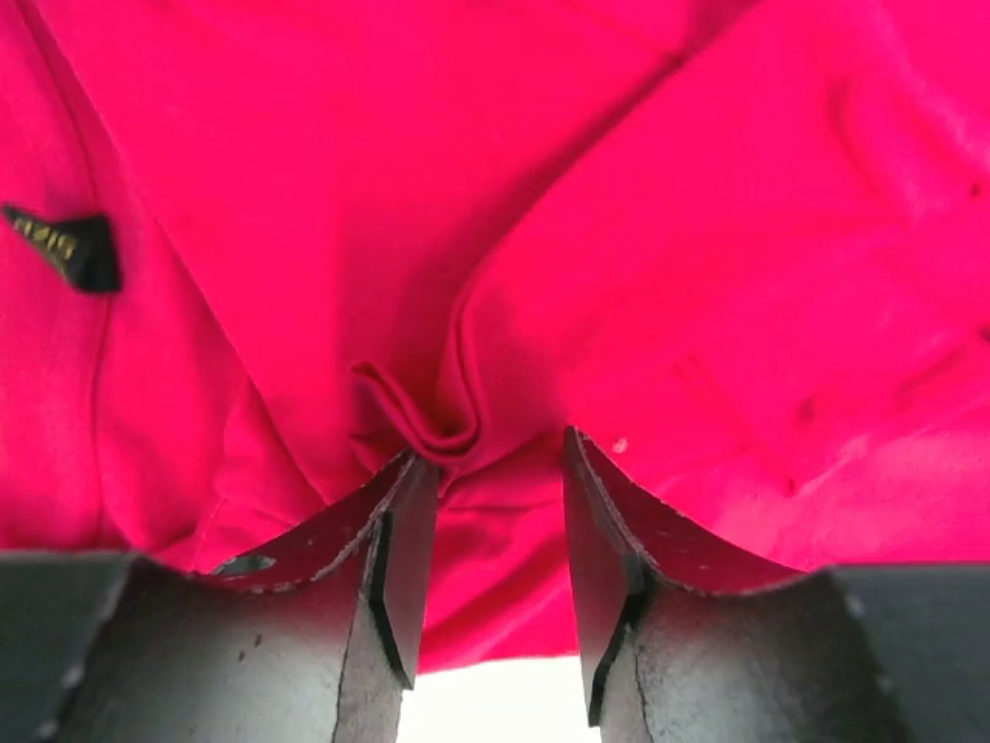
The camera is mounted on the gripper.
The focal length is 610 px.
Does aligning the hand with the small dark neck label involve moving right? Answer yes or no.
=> No
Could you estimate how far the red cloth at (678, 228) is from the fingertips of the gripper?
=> 67 millimetres
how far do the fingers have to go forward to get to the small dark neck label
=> 17 millimetres
